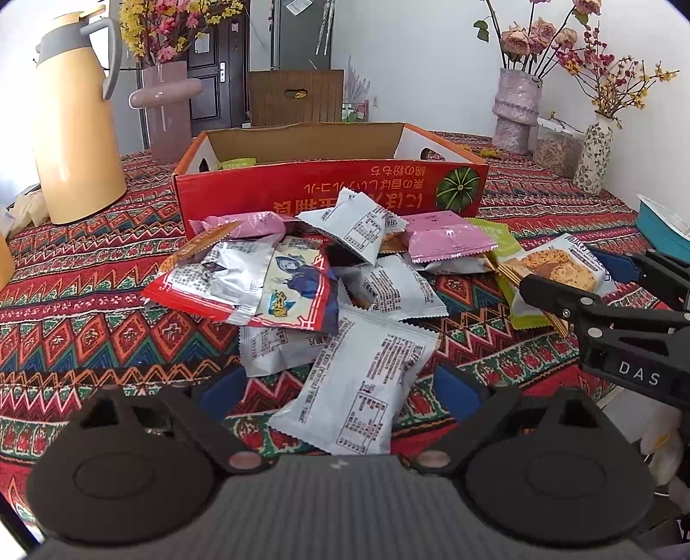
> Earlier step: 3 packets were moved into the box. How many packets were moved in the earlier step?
3 packets
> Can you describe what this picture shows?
A black gripper faces a pile of wrapped snack packets on a patterned cloth, with an open box, a jug and flower vases behind and another black gripper at the right.
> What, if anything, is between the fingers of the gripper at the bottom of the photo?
A white printed packet lies between its fingers, though it isn't clear that it is being gripped.
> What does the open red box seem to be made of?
It seems to be made of cardboard.
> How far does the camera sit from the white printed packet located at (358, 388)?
5.8 in
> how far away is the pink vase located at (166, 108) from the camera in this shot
18.2 in
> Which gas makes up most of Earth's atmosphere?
Nitrogen makes up most of Earth's atmosphere.
